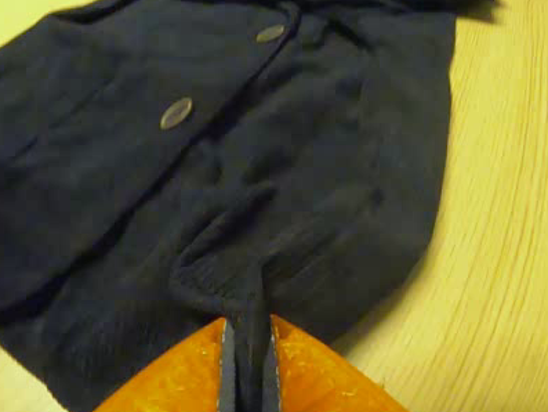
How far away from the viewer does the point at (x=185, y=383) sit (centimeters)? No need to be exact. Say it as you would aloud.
eleven centimetres
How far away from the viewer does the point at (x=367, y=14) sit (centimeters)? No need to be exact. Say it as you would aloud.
thirty-four centimetres
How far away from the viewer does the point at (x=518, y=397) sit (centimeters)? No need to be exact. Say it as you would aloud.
sixteen centimetres
